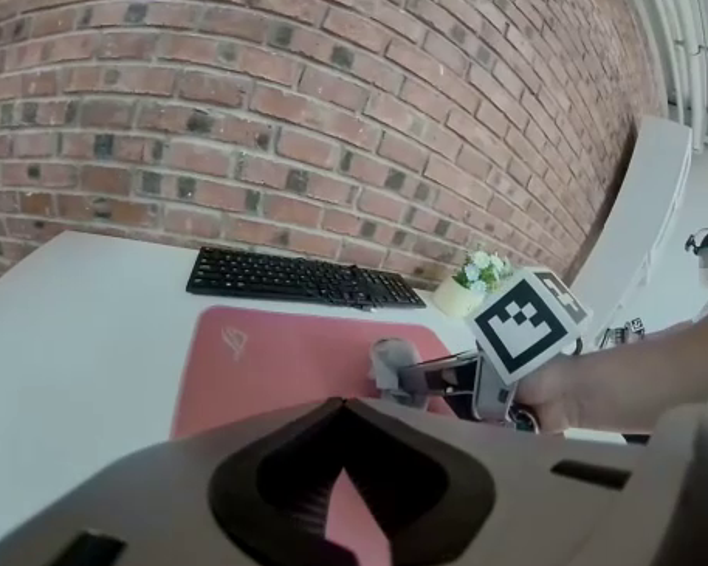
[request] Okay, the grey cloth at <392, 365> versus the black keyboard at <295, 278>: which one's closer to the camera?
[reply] grey cloth
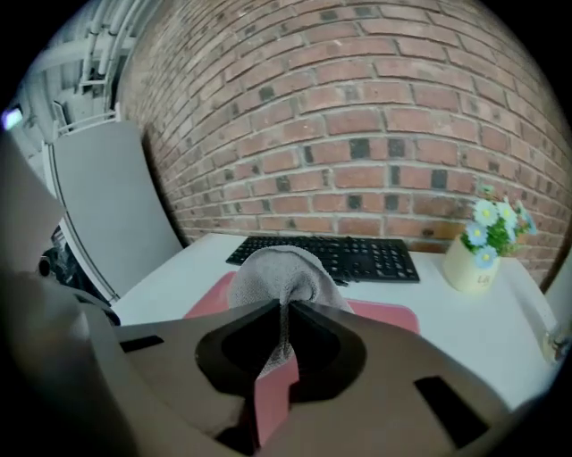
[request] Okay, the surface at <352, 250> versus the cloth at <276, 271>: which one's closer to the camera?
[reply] cloth at <276, 271>
